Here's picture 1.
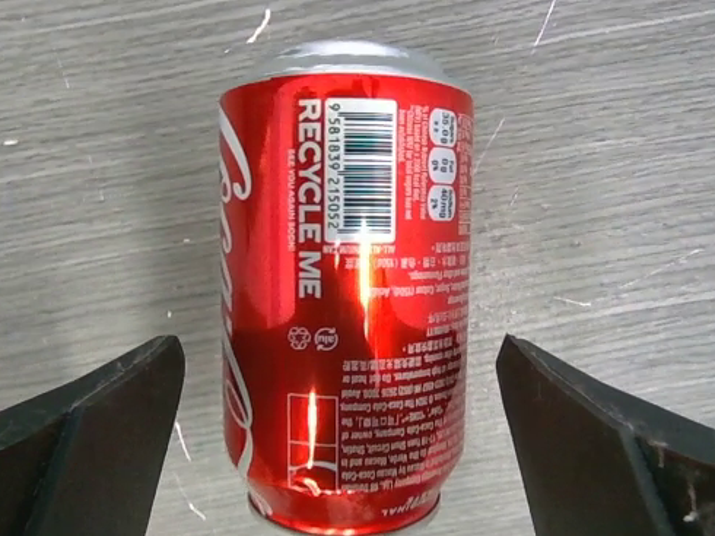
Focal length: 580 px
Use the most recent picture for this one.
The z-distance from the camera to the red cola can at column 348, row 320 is 12 centimetres.
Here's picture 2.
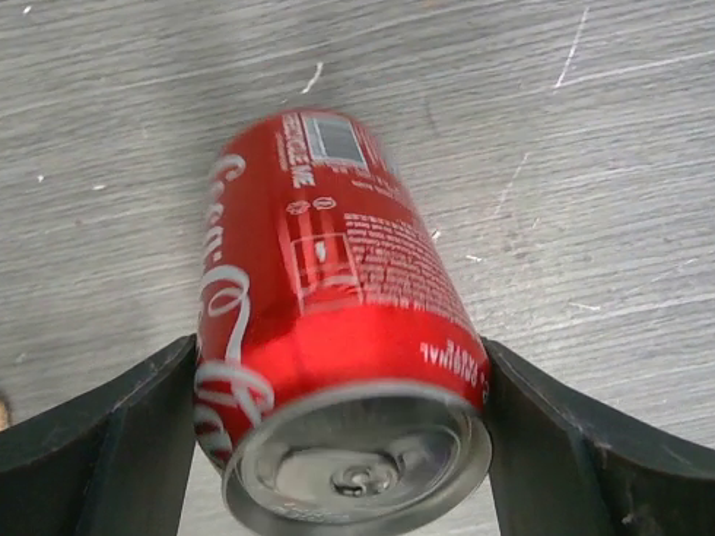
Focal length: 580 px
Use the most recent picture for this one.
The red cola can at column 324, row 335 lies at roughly 11 centimetres from the camera.
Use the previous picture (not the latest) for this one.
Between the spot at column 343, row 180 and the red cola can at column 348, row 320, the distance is 3 centimetres.
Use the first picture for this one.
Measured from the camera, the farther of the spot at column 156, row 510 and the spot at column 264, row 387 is the spot at column 156, row 510.
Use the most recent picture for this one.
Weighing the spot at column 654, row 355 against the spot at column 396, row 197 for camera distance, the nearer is the spot at column 396, row 197.
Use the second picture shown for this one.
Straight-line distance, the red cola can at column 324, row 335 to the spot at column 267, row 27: 13 centimetres.
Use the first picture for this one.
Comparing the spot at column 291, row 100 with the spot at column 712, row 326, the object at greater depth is the spot at column 712, row 326.
